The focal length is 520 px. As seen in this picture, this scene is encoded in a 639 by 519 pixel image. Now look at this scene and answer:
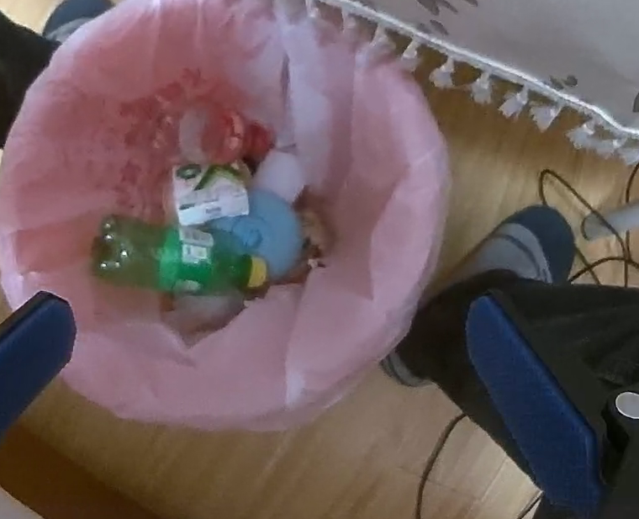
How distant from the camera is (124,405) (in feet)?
0.986

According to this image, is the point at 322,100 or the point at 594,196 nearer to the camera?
the point at 322,100

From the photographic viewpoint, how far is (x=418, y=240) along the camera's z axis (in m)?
0.315

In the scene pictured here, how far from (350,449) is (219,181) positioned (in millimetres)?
343

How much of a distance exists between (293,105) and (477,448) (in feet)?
1.507

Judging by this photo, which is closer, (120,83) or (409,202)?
(409,202)

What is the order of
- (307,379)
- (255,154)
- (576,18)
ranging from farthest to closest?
(255,154), (307,379), (576,18)

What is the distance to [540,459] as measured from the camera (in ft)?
0.272

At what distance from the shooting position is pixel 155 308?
1.495 feet

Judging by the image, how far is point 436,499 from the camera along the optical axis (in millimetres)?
583

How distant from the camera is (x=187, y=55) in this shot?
379 millimetres

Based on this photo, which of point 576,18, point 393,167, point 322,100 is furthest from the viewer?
point 322,100

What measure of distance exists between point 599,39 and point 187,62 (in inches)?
12.37

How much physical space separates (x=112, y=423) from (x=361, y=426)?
29.5 cm

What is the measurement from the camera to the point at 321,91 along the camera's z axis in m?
0.377

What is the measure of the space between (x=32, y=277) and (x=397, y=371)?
40.2 centimetres

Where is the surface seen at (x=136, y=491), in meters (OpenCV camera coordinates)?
(-0.211, 0.296, 0.566)

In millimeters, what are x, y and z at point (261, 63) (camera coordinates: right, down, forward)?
(-44, -155, 387)

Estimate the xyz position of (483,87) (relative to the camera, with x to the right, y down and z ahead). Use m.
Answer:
(0.093, -0.092, 0.267)

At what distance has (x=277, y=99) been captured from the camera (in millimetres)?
424

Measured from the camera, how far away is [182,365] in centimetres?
33.7

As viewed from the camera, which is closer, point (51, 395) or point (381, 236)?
point (381, 236)

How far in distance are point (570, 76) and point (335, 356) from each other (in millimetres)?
203
